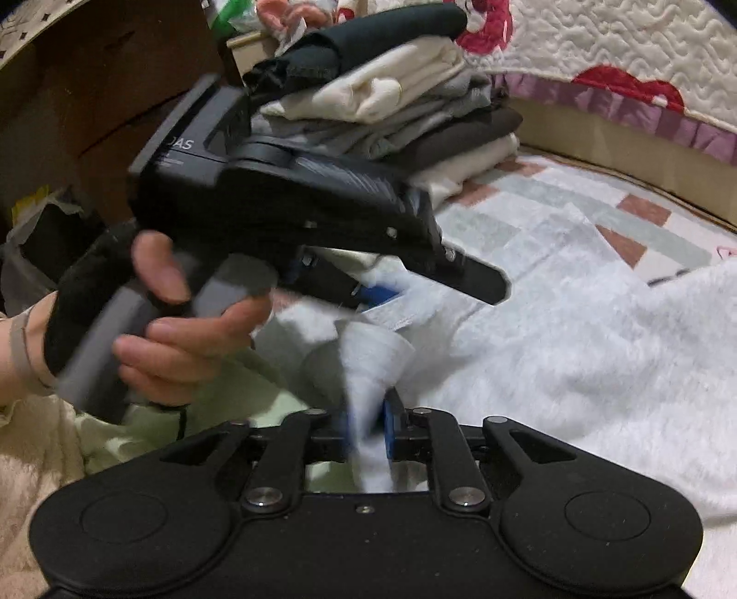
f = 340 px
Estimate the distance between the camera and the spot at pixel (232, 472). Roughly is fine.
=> 67 mm.
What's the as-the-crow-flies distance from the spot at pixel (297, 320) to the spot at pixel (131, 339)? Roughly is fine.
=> 185 mm.
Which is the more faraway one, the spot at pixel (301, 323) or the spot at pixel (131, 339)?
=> The spot at pixel (301, 323).
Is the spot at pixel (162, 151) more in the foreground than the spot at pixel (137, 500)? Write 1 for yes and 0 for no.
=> 0
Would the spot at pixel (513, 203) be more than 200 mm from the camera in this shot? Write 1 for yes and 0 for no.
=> 1
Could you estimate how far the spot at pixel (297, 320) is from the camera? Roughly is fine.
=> 291 mm.
